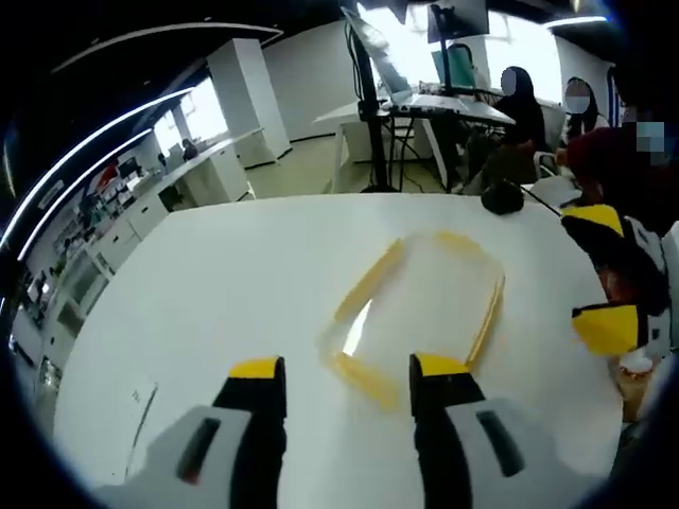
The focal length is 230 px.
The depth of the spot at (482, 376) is 0.14 metres.
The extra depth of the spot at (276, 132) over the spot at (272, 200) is 3.03 metres.
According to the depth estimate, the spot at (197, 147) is 3.68 metres from the camera.
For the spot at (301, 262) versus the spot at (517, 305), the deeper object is the spot at (301, 262).
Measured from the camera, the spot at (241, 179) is 2.57 metres away.
